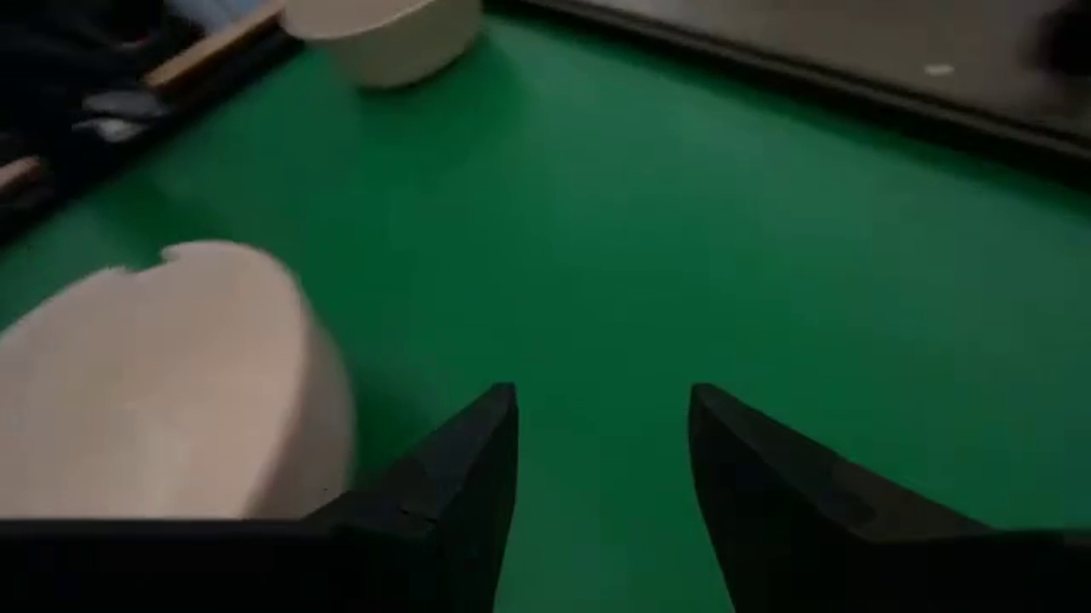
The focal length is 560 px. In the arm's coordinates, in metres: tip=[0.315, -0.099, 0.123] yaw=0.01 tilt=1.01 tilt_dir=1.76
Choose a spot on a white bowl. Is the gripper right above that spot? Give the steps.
White bowl: at (173, 375)
Going straight down, the gripper lands at: (670, 549)
Gap right in the image: about -0.201 m
Gap up in the image: about 0.068 m
Image right, in the arm's axes = (cos(yaw), sin(yaw)) = (cos(0.01), sin(0.01)) = (1.000, 0.010)
Image up, in the arm's axes = (-sin(yaw), cos(yaw)) = (-0.010, 1.000)
Move = gap right * image right + gap up * image up = -0.201 * (1.000, 0.010) + 0.068 * (-0.010, 1.000) = (-0.202, 0.066) m
Goal = tip + move = (0.315, -0.099) + (-0.202, 0.066) = (0.113, -0.033) m
Distance to move = sqrt((-0.202)^2 + 0.066^2) = 0.213 m
Lined up (within 0.02 m)? 0.213 >= 0.02, so no
